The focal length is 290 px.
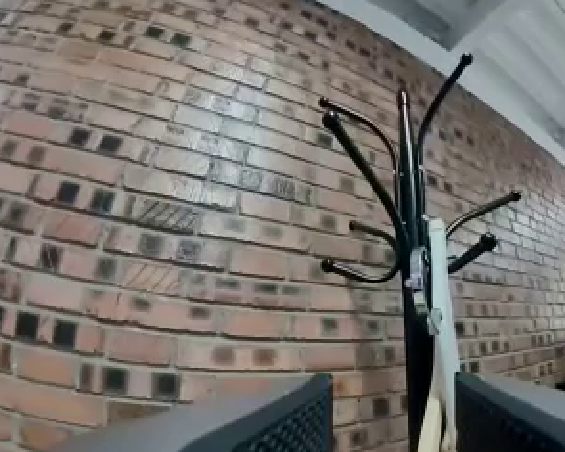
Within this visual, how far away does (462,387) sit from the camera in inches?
3.33

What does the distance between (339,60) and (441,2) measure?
37.78 inches

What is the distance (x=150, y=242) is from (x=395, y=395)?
614 millimetres

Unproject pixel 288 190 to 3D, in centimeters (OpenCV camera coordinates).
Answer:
(1.2, -8.3, 68.7)

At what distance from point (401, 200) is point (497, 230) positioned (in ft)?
2.56

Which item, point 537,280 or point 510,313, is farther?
point 537,280

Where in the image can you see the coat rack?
(406, 301)

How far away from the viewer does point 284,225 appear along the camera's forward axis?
0.65 meters

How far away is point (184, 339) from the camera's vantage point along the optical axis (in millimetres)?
523

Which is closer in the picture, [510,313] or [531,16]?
[510,313]

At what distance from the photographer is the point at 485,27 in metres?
1.06

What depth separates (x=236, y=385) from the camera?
0.51 meters

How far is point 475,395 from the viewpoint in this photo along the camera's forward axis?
0.252 feet

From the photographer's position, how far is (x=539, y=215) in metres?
1.04

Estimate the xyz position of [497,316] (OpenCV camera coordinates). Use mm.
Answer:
(686, 313, 736)

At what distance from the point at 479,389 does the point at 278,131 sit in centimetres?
72.8

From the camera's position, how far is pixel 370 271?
0.67 metres

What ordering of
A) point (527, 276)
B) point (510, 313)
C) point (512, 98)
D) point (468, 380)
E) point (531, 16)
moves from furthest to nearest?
point (512, 98)
point (531, 16)
point (527, 276)
point (510, 313)
point (468, 380)
